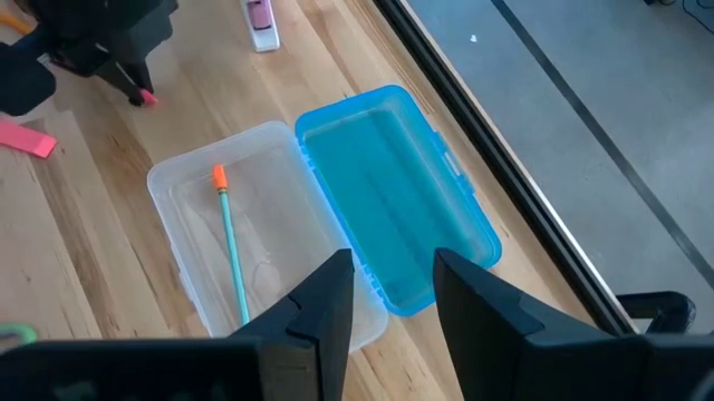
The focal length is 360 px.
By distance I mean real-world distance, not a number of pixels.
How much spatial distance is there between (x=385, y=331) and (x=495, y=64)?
1712 millimetres

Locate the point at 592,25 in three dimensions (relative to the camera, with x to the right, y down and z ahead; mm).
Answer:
(1262, -980, 1984)

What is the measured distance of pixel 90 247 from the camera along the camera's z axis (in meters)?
0.306

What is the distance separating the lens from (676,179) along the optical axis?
176.1 centimetres

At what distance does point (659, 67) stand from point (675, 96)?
0.185 m

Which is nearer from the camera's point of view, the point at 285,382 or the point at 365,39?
the point at 285,382

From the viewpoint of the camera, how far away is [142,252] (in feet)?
1.028

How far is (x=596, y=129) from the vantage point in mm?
1749

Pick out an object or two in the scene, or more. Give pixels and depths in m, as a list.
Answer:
- scissors (13, 332): 0.274 m

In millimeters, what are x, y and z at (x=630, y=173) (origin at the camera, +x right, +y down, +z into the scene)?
(1270, -141, 1714)

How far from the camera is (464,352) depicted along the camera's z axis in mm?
82

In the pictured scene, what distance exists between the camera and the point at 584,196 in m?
1.609

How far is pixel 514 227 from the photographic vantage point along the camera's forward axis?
40.5 centimetres

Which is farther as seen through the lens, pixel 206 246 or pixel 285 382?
pixel 206 246

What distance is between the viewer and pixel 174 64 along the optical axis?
1.238 feet

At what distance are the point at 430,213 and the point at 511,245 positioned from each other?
99 millimetres

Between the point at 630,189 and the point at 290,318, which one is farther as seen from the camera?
the point at 630,189

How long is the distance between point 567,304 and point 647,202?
1701 mm
